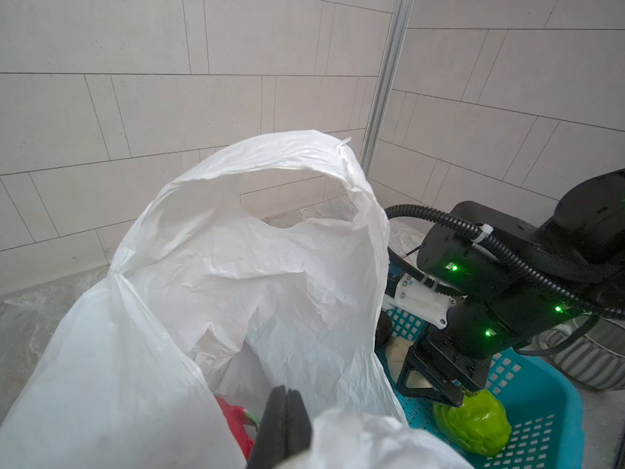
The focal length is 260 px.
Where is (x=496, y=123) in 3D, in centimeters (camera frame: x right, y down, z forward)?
(41.8, -23.7, 67.4)

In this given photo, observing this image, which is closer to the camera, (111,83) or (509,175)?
(111,83)

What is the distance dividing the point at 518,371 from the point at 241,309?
35.0cm

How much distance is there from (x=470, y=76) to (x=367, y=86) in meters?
0.253

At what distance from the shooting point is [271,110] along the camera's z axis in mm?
643

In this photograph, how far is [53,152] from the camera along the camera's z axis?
0.406m

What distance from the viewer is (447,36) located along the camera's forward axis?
69.8cm

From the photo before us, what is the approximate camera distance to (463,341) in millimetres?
296

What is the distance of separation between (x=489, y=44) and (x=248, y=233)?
0.712 meters

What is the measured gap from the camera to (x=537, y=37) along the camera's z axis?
1.931 feet

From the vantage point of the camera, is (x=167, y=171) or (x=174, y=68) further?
(x=167, y=171)

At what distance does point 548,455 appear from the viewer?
269mm

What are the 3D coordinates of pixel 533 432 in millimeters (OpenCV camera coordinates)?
(242, 205, 310)

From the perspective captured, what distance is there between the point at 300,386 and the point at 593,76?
71.5 centimetres

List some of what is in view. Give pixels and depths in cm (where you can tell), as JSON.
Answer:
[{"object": "grey ribbed bowl", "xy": [600, 357]}, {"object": "bright green bumpy ball", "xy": [474, 422], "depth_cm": 32.8}, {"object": "pink-red dragon fruit", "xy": [234, 418]}, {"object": "white plastic bag", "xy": [242, 264], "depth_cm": 24.3}]

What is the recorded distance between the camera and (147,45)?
43.4cm

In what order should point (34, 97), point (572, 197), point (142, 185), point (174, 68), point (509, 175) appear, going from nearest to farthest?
1. point (572, 197)
2. point (34, 97)
3. point (174, 68)
4. point (142, 185)
5. point (509, 175)

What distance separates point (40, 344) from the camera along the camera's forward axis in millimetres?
351
